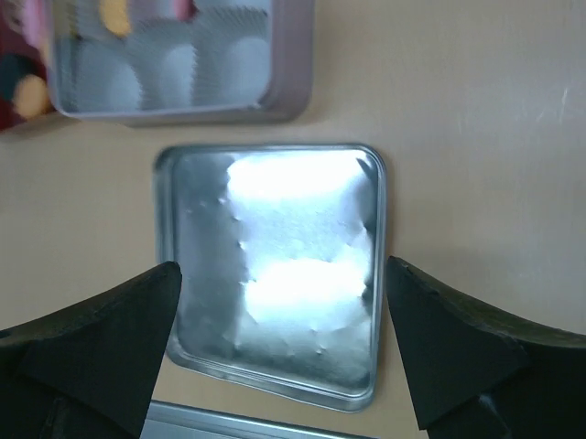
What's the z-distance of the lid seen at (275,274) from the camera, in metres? roughly 0.273 m
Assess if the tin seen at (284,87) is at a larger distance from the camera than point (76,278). no
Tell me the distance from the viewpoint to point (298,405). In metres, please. roughly 0.280 m
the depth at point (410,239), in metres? roughly 0.233 m
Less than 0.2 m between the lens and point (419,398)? yes
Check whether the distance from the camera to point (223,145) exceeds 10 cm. yes
